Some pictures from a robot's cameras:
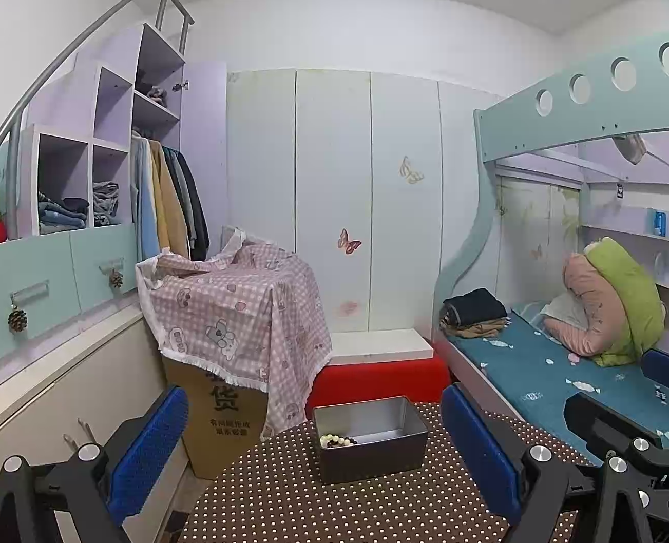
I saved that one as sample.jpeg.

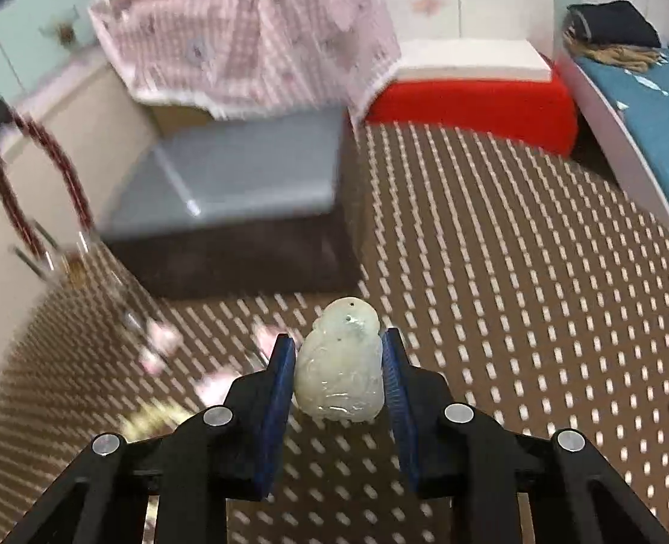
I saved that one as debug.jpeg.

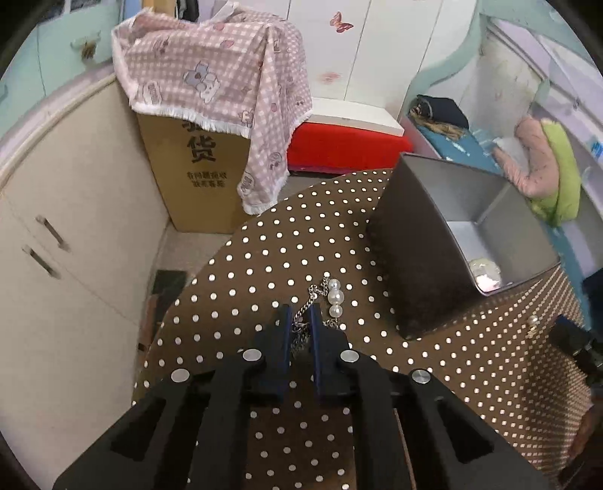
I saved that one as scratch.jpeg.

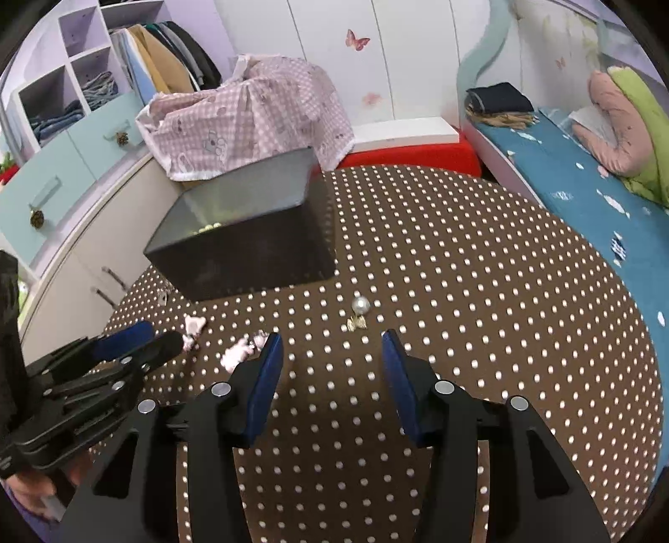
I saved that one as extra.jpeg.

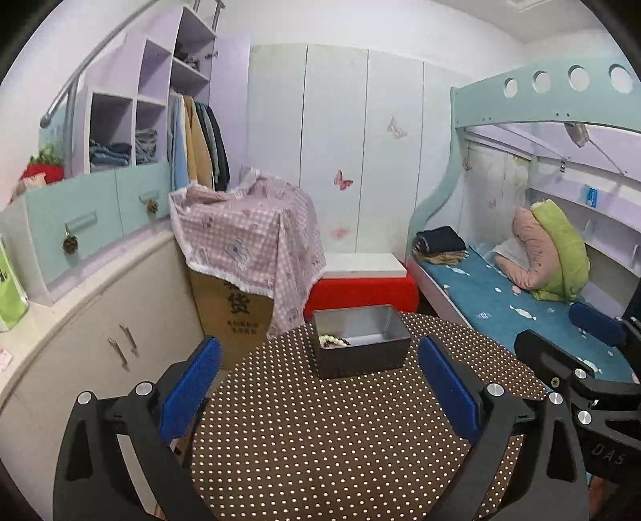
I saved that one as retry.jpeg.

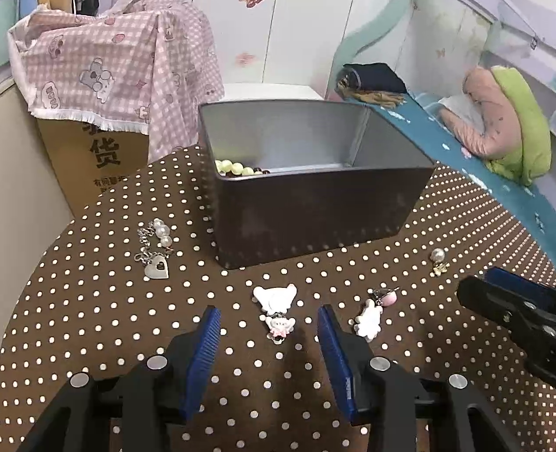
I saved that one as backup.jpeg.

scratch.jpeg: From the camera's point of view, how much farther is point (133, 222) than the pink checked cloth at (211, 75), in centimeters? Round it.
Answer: approx. 22 cm
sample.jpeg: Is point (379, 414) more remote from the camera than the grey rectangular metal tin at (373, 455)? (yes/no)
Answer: yes
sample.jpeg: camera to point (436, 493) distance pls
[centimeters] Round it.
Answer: approx. 32 cm
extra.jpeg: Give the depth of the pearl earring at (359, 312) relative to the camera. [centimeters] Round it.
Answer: approx. 16 cm
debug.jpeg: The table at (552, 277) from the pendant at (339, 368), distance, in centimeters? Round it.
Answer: approx. 14 cm
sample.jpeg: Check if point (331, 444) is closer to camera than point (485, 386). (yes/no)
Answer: yes
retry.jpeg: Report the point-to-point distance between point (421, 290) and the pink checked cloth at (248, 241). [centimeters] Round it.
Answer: approx. 113 cm
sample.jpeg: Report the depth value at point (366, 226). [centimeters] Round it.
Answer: approx. 168 cm
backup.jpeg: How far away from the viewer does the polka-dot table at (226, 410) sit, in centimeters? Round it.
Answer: approx. 11 cm
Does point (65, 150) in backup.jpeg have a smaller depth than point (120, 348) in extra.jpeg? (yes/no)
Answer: no
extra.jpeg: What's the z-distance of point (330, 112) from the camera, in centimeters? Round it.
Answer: approx. 101 cm
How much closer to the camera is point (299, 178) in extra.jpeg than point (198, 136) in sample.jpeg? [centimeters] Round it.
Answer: 128 cm
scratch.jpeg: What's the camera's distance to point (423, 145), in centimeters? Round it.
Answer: approx. 104 cm
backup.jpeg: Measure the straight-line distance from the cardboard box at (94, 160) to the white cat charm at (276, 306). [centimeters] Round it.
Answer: approx. 84 cm
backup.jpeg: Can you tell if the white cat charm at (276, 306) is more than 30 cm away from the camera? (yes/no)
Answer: no
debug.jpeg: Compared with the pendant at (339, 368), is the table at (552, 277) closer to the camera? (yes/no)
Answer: no
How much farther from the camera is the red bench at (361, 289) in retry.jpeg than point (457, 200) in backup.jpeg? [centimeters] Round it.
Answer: 120 cm
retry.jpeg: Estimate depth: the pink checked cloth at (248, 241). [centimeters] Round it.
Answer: approx. 88 cm
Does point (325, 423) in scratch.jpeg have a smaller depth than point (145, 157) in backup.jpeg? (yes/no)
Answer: yes
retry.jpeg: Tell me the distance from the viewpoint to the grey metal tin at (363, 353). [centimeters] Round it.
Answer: approx. 35 cm
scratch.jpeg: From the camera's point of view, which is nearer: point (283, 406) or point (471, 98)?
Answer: point (283, 406)
